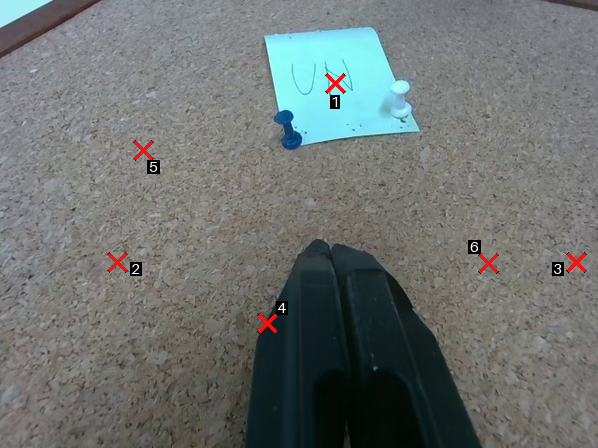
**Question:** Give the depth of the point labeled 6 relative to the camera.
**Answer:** 107 mm.

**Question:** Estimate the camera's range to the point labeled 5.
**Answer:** 132 mm.

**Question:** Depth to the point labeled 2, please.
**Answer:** 107 mm.

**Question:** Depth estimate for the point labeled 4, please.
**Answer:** 76 mm.

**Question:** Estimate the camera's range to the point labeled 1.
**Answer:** 154 mm.

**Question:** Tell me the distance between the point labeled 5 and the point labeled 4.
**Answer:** 88 mm.

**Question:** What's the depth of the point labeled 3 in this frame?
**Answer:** 107 mm.

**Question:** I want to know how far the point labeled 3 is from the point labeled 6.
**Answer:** 27 mm.

